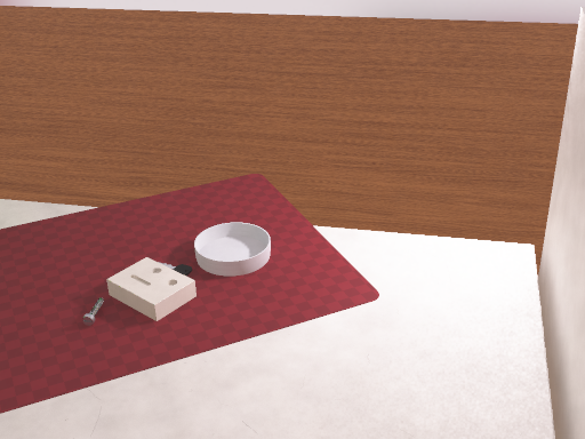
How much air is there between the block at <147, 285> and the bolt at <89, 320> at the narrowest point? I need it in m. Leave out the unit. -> 0.018
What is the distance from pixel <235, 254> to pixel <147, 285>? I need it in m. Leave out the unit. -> 0.148
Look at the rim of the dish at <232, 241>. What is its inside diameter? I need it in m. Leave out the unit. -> 0.104
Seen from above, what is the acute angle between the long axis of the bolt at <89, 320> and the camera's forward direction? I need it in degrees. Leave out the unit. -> 10
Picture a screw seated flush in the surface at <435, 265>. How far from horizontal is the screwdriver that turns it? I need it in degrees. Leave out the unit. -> 90
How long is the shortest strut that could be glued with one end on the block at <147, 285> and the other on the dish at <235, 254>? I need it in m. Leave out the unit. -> 0.049
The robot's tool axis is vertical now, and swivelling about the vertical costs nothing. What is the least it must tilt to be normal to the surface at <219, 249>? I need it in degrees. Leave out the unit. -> 0
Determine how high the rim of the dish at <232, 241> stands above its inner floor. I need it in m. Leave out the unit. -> 0.022
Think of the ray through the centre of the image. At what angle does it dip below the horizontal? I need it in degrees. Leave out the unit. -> 29
